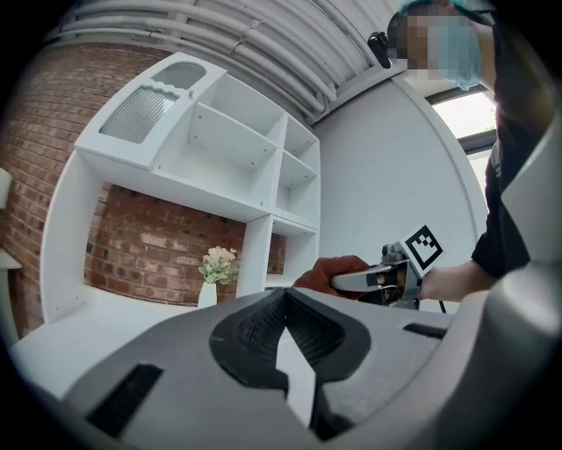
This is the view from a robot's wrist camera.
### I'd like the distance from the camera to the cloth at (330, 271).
21.4 cm.

